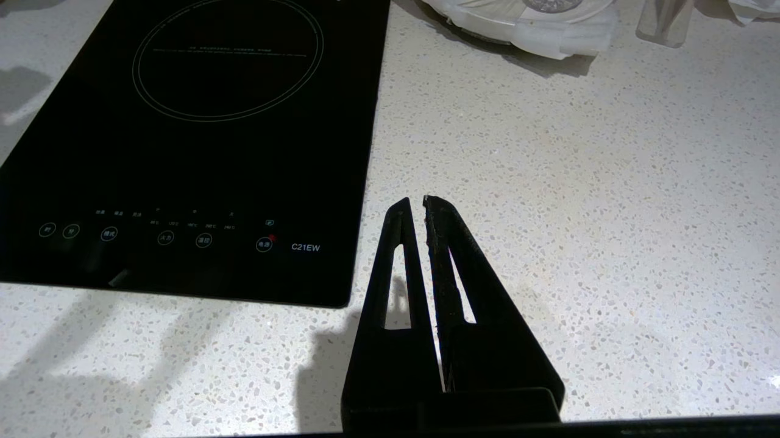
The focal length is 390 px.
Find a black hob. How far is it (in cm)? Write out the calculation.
Pixel: (183, 172)
Edges: (29, 127), (368, 153)
Size in the image = √((368 - 29)² + (153 - 127)²) = 340 px
Physical size ≈ 30.8 cm
Distance from the camera = focal length · physical size / size in the image = 390 · 30.8 / 340 = 35.3 cm
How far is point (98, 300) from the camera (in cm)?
28.0
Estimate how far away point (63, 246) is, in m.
0.295
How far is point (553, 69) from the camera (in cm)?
38.4
